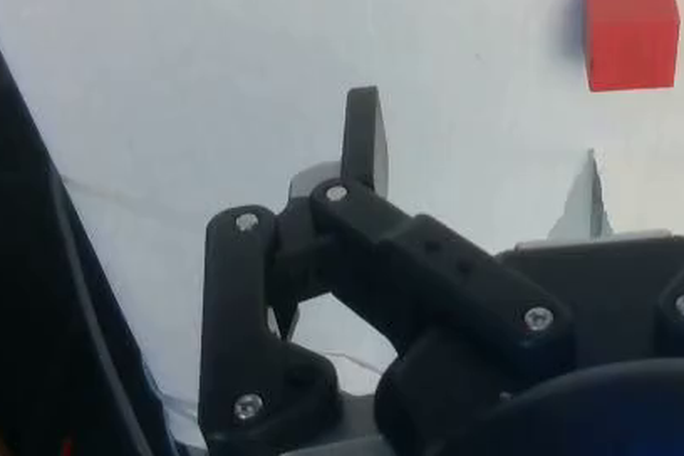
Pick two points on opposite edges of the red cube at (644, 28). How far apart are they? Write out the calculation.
Actual span ~ 5.1 cm
Edges: (585, 32), (678, 27)
Apparent span = sqrt((678 - 585)**2 + (32 - 27)**2) = 93 px
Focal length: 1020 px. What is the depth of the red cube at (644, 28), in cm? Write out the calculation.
Depth = focal length * actual span / apparent span = 1020 * 5.1 / 93 = 55.9 cm
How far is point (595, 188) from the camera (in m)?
0.70
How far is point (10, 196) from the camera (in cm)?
154.8
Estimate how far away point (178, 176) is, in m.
0.72
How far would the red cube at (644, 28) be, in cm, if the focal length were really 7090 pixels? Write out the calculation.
Depth = focal length * actual span / apparent span = 7090 * 5.1 / 93 = 388.8 cm
